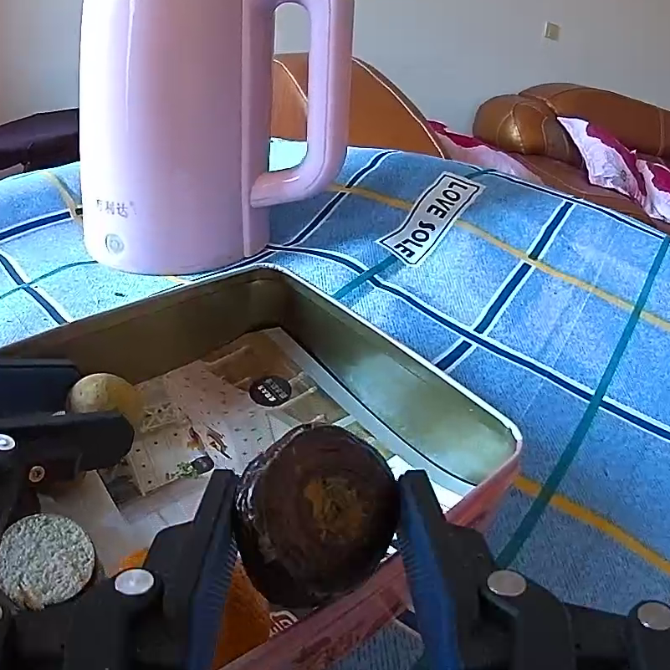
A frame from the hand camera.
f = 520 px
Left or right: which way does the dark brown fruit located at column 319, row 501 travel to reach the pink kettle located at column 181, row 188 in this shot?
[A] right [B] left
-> B
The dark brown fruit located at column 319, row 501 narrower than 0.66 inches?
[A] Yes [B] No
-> B
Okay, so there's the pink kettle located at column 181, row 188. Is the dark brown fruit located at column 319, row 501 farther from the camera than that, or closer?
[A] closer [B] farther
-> A
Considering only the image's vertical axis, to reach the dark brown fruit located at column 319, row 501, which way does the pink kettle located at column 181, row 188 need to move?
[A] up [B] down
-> B
